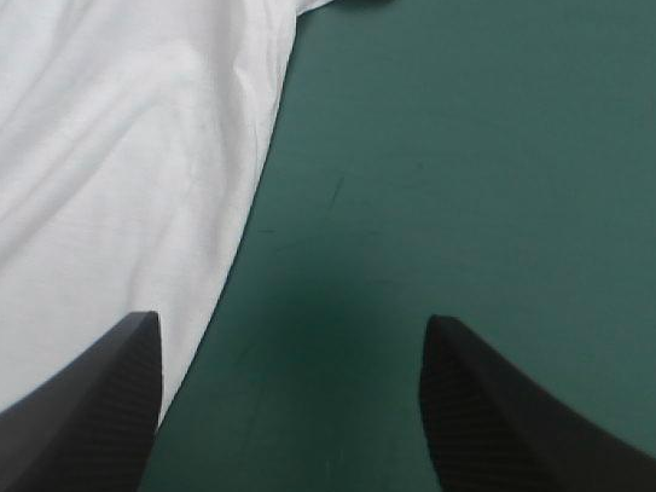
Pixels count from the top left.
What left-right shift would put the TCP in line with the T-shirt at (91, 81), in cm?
8.7 to the left
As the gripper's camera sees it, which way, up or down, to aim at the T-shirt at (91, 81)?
up
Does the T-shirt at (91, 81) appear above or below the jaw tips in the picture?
above
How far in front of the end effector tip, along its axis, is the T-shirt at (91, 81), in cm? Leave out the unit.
16.2
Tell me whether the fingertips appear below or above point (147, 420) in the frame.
above
